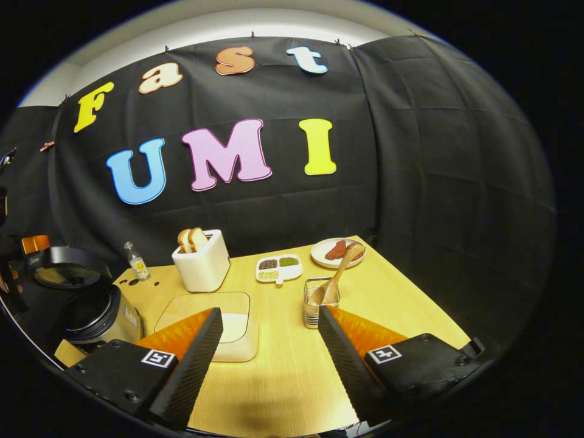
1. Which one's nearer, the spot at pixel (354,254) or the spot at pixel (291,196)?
spot at pixel (354,254)
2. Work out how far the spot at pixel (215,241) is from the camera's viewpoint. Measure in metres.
0.615
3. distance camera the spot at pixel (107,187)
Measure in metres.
0.592
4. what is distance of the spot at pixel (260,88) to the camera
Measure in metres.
0.717
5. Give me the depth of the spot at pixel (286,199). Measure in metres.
0.898
